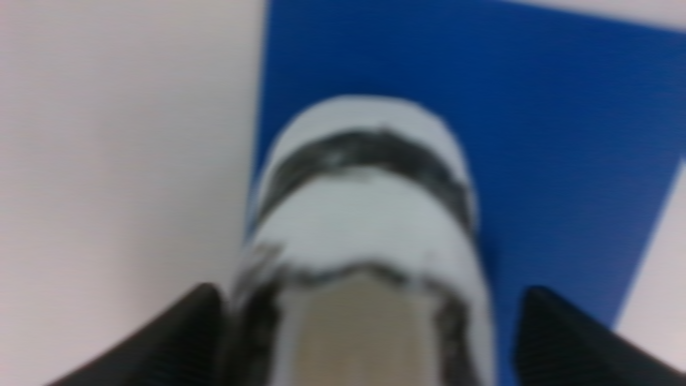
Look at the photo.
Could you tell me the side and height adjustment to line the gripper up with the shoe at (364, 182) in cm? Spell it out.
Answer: zero centimetres left and four centimetres up
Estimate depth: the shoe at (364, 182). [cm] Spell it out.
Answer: nine centimetres
